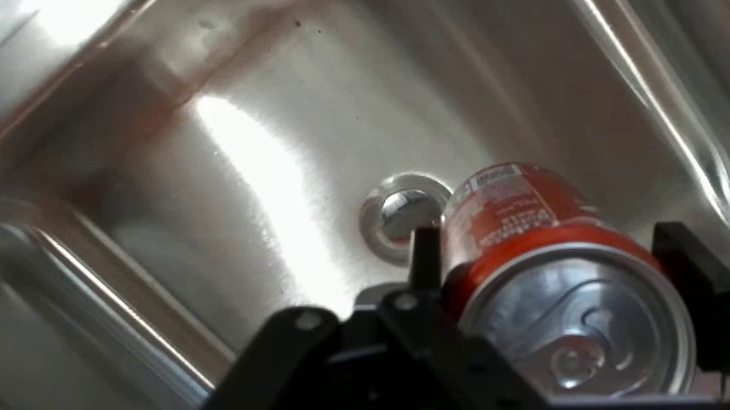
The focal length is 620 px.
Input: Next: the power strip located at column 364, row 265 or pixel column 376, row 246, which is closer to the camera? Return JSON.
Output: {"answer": null}
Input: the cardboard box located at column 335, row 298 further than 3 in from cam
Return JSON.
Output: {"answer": null}
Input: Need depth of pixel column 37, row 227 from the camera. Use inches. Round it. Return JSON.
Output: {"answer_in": 16}
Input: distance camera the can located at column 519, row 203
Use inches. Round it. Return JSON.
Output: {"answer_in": 6}
